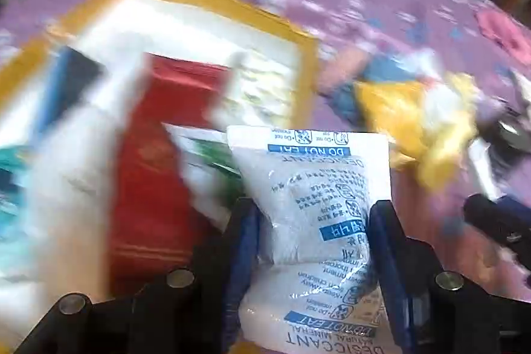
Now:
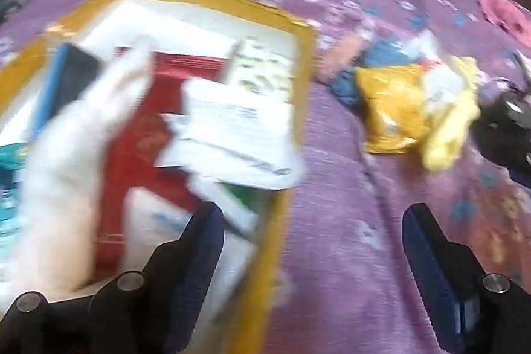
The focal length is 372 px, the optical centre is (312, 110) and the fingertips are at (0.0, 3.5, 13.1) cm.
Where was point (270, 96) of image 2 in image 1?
[273, 110]
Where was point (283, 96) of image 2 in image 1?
[285, 110]
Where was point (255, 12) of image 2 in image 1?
[258, 19]
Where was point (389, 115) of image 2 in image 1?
[388, 132]
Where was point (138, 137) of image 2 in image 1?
[143, 145]
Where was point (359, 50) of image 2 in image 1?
[359, 63]
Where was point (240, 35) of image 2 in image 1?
[242, 43]
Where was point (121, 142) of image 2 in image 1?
[128, 150]
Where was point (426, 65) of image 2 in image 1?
[424, 82]
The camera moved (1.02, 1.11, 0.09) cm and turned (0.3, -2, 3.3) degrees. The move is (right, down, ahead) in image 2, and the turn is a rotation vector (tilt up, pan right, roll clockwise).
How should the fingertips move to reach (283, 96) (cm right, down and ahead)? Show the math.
Match in image 1: (285, 110)
Lens distortion: small
Without the rotation = (285, 110) rotated by (-0.3, 2, -3.3) degrees = (298, 113)
Parallax in y = 113 - 96 = 17 px
Pixels from centre = 113 - 110 = 3 px
Depth = (focal length · move down - pixels from centre · move ahead) / parallax = (372 · 1.11 - 3 · 0.09) / 17 = (412.92 - 0.27) / 17 = 412.65 / 17 = 24.3 cm
Right of the camera = (x - centre x) · depth / focal length = (283 - 312) · 24.3 / 372 = -1.9 cm
Down from the camera = (y - centre y) · depth / focal length = (96 - 110) · 24.3 / 372 = -0.9 cm
From the fingertips = (right, down, depth) - fingertips = (-1.9, -0.9, 24.3) - (0.0, 3.5, 13.1) = (-1.9, -4.4, 11.2) cm
Between the fingers? no
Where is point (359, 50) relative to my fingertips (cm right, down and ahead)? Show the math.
Match in image 1: (359, 63)
Lens distortion: too large to triangulate
Depth by eye ≈ 32.4 cm
Right of the camera = (x - centre x) · depth / focal length = (359 - 312) · 32.4 / 372 = 4.1 cm
Down from the camera = (y - centre y) · depth / focal length = (50 - 110) · 32.4 / 372 = -5.2 cm
From the fingertips = (right, down, depth) - fingertips = (4.1, -5.2, 32.4) - (0.0, 3.5, 13.1) = (4.1, -8.7, 19.3) cm
Between the fingers? no
